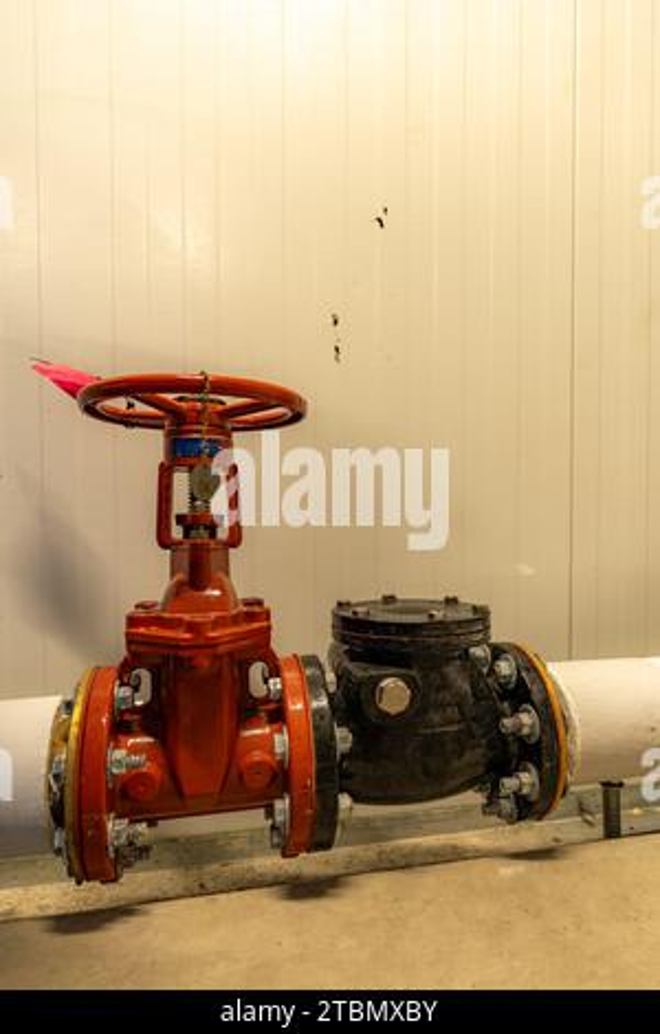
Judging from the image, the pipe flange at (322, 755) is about 258 millimeters long.
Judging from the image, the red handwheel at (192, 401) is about 304 millimeters long.
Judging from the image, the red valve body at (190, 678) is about 681 millimeters long.
